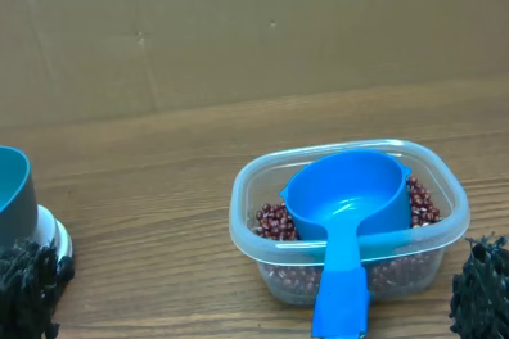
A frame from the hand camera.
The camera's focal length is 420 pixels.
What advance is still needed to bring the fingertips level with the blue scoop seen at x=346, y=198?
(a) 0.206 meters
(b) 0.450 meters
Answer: a
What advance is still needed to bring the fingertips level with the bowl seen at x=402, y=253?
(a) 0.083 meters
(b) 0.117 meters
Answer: b
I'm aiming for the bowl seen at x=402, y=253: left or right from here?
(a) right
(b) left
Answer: a
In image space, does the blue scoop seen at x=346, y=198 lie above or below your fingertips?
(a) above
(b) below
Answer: a
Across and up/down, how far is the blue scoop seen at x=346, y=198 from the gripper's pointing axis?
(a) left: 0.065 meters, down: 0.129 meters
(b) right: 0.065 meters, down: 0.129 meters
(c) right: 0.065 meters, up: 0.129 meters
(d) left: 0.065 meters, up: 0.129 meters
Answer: b
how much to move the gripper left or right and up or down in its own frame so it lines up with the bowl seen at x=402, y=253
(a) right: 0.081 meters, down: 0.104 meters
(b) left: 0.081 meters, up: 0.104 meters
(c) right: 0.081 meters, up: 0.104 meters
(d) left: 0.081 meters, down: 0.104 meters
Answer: a
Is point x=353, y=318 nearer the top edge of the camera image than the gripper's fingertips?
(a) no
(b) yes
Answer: a
